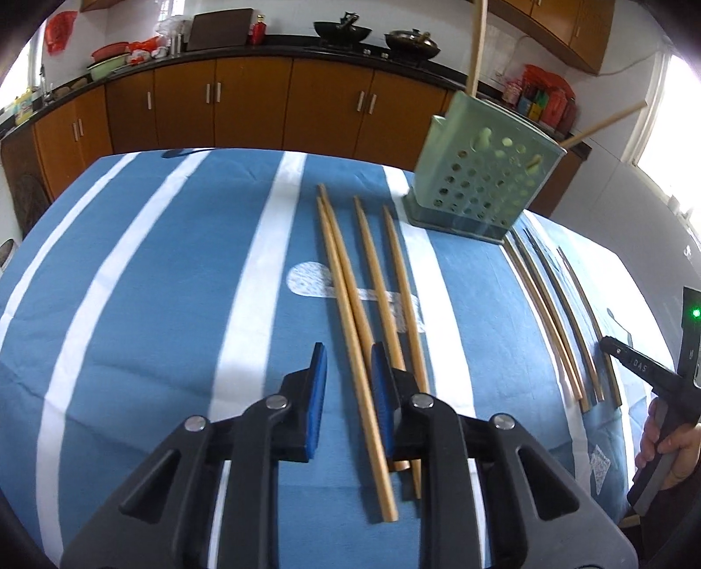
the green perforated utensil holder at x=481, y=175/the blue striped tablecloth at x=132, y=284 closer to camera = blue striped tablecloth
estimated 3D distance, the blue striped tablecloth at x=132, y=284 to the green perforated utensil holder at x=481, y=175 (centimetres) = 31.3
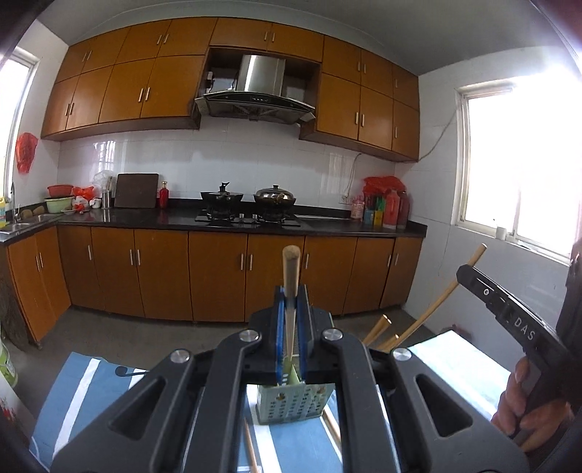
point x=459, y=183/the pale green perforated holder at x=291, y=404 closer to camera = pale green perforated holder at x=291, y=404
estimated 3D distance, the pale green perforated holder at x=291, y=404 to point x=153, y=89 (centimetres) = 187.4
